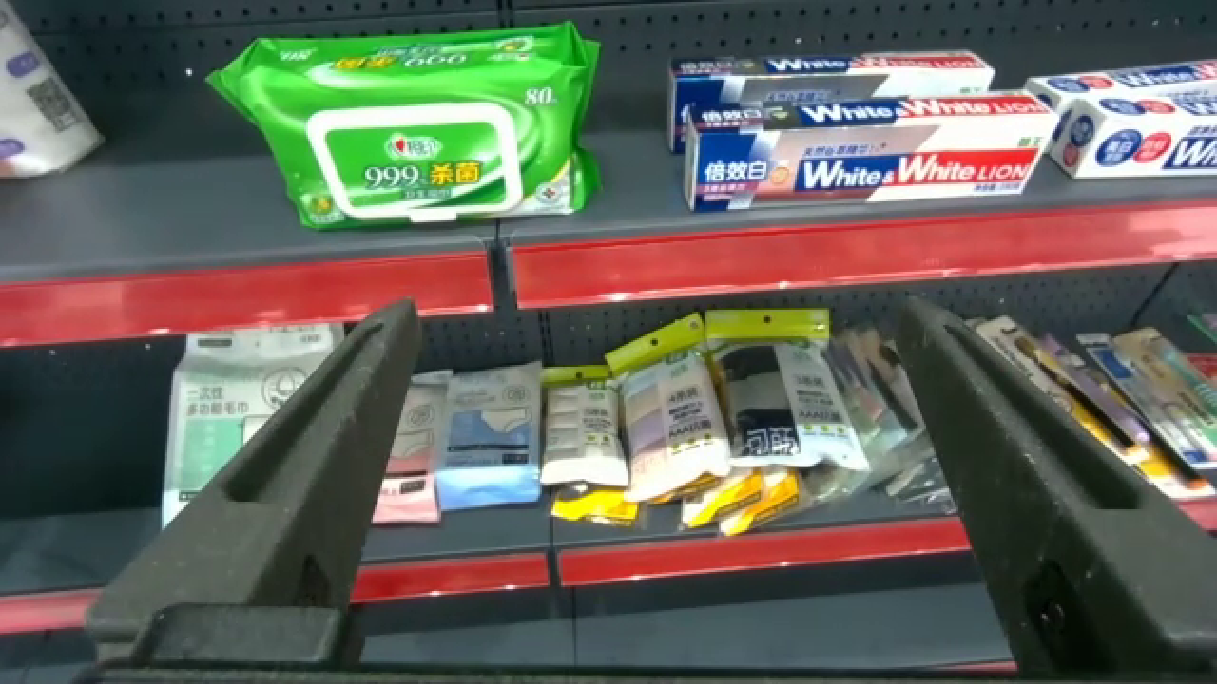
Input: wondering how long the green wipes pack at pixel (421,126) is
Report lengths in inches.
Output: 7.2 inches
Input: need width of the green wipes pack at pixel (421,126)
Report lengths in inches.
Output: 4.3 inches
